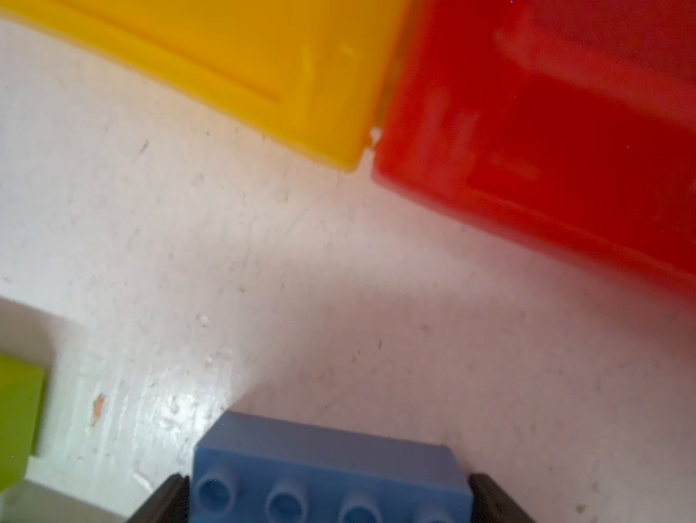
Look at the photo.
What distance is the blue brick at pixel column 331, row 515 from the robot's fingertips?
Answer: Approx. 1.2 centimetres.
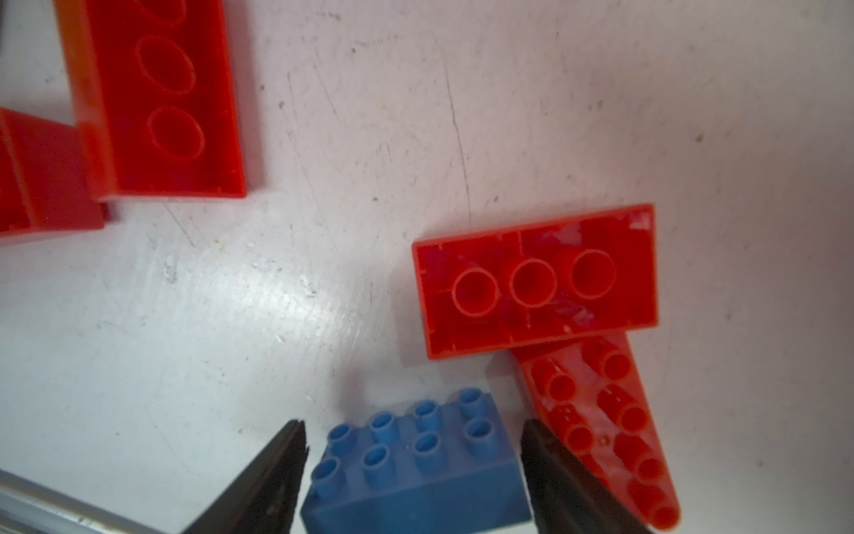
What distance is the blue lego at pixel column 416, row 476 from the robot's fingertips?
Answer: Approx. 1.2 centimetres.
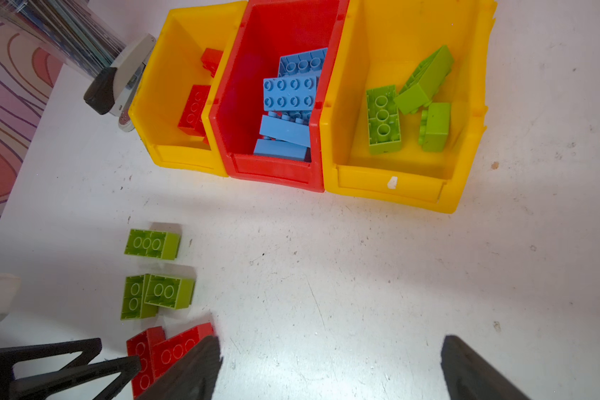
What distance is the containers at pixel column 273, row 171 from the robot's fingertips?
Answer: Approx. 19.4 centimetres.
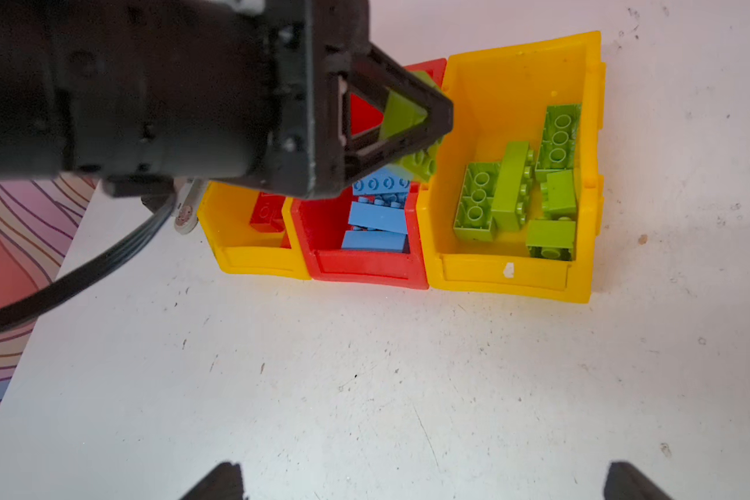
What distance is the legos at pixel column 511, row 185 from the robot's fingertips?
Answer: Approx. 25.8 centimetres.
